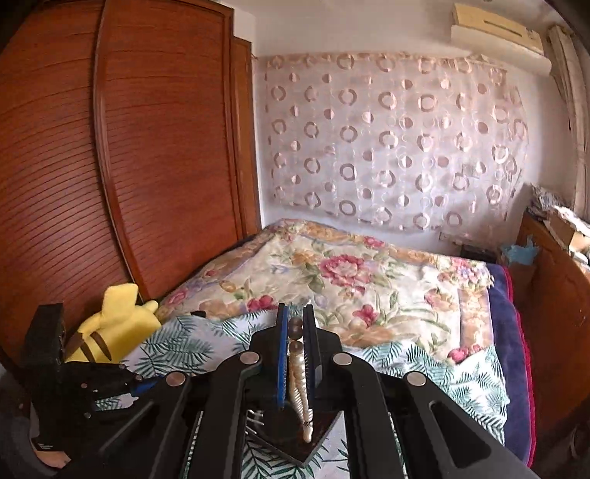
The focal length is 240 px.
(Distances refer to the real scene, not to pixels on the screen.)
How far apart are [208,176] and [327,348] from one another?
1162mm

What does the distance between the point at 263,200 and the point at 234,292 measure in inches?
64.25

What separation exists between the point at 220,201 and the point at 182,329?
0.899 metres

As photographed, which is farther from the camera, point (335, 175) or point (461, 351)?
point (335, 175)

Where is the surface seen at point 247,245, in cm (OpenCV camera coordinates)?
(-25.5, 3.2, 126.8)

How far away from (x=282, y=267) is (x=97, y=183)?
0.881 meters

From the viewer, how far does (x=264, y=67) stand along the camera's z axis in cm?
178.4

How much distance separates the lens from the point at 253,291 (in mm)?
937

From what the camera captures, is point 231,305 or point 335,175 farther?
point 335,175

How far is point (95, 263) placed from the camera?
0.656m

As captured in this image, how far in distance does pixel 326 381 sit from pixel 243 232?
141.7 cm

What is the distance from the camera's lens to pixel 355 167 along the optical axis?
1863 millimetres

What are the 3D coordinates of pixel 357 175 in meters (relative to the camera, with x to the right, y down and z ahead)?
(0.519, -0.540, 1.882)

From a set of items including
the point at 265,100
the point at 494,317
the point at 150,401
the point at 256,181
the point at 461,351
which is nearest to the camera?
the point at 150,401

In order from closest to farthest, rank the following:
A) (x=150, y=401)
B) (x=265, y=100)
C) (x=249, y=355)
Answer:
(x=150, y=401) < (x=249, y=355) < (x=265, y=100)

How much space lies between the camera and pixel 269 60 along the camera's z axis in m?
1.738

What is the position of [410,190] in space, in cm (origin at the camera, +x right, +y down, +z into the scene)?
(92.2, -40.7, 172.5)

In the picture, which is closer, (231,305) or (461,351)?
(461,351)

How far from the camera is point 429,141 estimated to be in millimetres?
1489

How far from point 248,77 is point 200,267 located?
1.757 meters

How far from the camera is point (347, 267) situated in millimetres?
1120

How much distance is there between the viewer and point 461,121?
1285mm

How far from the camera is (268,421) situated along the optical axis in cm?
25.2
